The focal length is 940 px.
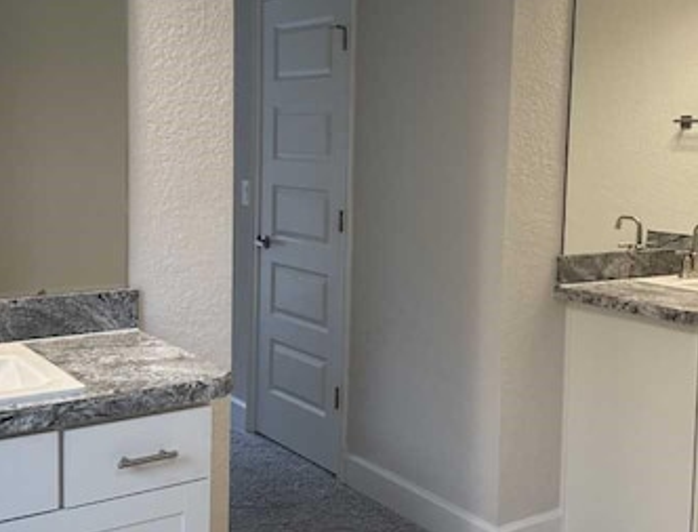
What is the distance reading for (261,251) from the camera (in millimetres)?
4163

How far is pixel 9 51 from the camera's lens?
2148 mm

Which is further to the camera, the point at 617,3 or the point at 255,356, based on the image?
the point at 255,356

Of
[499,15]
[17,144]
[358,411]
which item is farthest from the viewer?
[358,411]

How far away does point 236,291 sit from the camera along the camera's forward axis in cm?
436

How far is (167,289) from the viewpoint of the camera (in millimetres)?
2334

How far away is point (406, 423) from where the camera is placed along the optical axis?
3.40m

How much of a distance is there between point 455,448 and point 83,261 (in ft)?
4.91

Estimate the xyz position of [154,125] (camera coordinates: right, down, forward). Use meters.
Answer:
(-0.46, -0.34, 2.26)

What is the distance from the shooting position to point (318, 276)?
3819 mm

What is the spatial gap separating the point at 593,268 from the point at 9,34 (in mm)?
1954

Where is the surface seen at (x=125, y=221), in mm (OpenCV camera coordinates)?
(-528, -107, 2254)

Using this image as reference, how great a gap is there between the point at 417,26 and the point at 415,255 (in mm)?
802

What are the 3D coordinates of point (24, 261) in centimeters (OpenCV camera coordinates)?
(-73, -1, 217)

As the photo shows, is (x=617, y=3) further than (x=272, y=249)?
No

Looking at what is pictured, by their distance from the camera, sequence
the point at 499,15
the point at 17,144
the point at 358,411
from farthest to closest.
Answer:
the point at 358,411, the point at 499,15, the point at 17,144

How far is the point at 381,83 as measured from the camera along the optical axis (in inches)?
135

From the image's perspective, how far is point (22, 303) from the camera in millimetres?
2151

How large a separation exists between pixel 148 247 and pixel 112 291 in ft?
0.44

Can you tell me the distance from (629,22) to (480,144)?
708 mm

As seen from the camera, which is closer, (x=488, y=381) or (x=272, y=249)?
(x=488, y=381)

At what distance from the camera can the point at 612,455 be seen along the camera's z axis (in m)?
2.96

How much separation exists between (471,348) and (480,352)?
0.04 m
